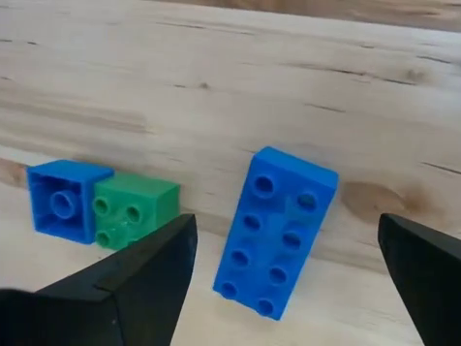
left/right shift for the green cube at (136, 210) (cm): left: 6.6
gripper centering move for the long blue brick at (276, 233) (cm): left: 0.5, then down: 0.8
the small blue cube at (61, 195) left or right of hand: left
